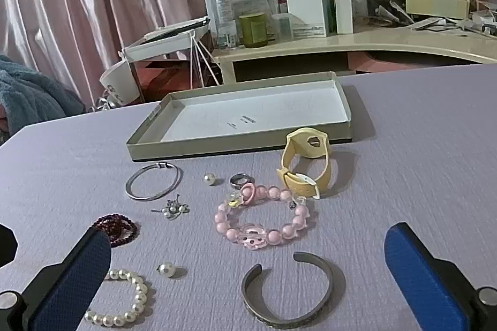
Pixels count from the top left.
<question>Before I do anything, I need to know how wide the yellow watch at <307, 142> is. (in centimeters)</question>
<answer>5.5 cm</answer>
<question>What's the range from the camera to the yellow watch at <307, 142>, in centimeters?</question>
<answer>35.8 cm</answer>
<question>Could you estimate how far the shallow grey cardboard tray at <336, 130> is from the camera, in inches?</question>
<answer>15.0 in</answer>
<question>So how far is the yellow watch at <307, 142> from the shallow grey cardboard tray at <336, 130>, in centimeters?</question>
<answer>4.7 cm</answer>
